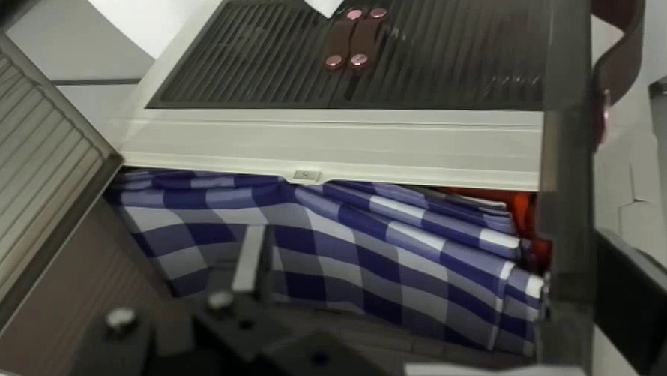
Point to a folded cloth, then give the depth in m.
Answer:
[317, 244], 0.481 m

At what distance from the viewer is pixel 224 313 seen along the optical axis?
0.366 feet

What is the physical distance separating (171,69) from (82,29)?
3.518ft

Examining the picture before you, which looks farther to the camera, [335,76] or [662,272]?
[335,76]

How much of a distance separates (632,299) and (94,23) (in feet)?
5.252

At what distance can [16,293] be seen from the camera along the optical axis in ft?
1.321

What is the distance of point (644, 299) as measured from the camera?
0.431 feet

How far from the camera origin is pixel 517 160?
371 mm

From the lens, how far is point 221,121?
19.43 inches

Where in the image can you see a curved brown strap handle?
(628, 52)

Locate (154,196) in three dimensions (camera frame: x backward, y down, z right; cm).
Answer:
(-49.8, 0.7, -16.4)

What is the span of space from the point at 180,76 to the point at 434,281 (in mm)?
334

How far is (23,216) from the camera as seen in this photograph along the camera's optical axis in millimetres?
420

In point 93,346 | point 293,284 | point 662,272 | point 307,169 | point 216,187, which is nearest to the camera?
point 93,346

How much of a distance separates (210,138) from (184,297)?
236 mm

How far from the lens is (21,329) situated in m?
0.420

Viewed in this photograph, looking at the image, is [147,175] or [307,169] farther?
[147,175]

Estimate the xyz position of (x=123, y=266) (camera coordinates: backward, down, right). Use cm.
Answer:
(-54.2, 7.8, -20.9)

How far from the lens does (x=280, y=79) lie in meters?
0.515
